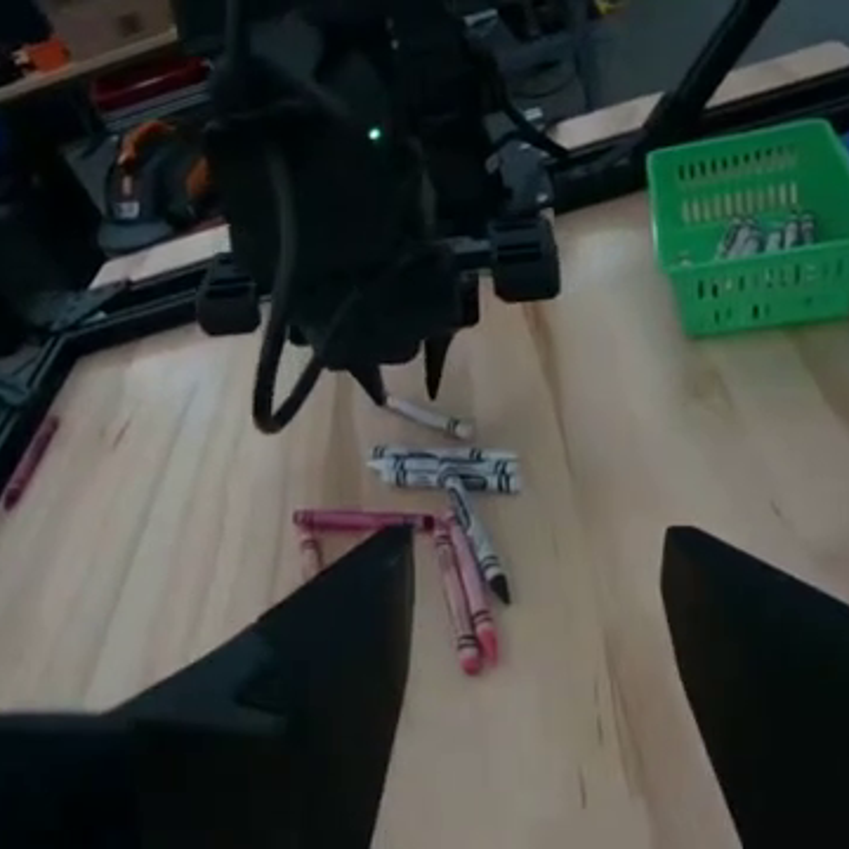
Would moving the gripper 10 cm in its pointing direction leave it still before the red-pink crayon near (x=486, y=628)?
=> yes
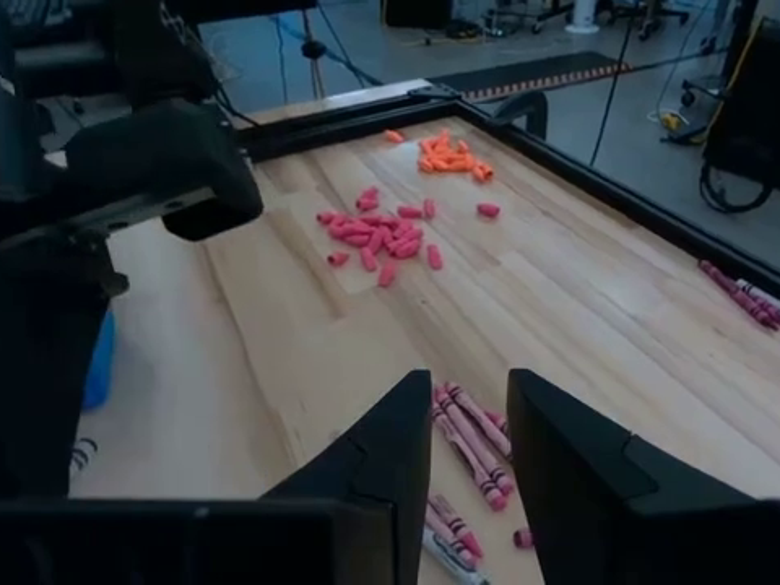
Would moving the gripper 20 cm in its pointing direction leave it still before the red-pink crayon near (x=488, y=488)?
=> no
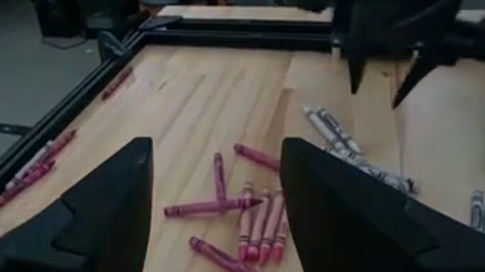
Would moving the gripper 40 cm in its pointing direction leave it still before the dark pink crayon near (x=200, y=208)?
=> no
